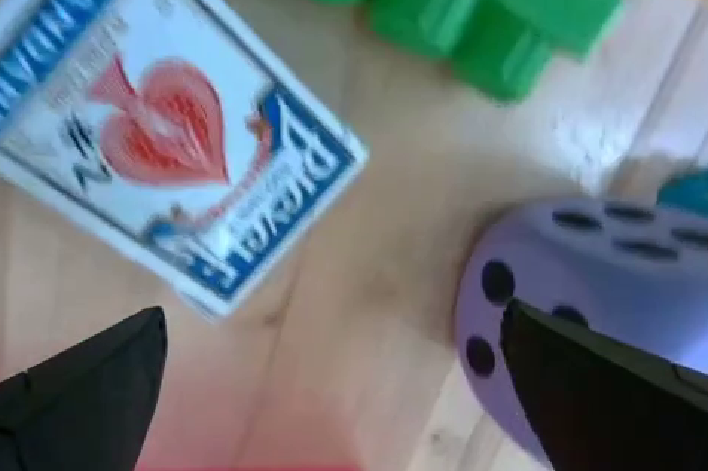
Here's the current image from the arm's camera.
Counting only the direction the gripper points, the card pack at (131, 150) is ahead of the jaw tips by 2.5 cm.
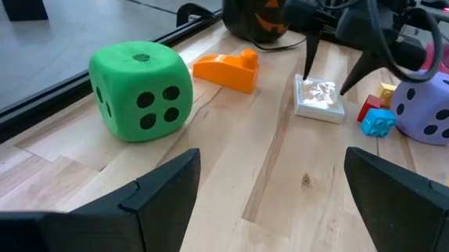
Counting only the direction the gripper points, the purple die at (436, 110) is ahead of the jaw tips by 20.5 cm.
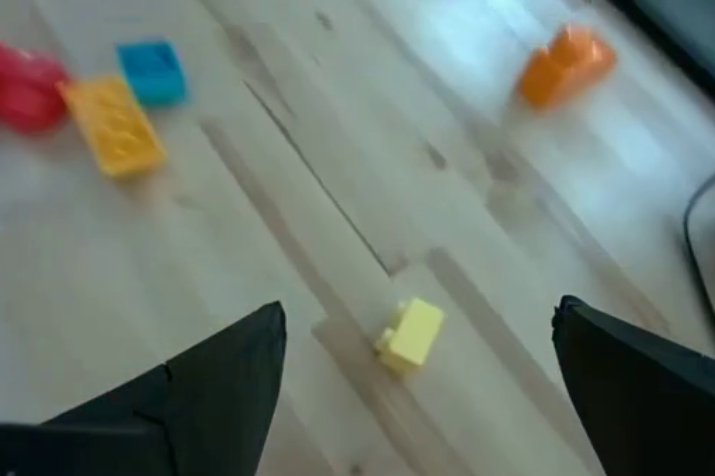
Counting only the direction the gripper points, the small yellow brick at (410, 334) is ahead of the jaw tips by 11.3 cm.
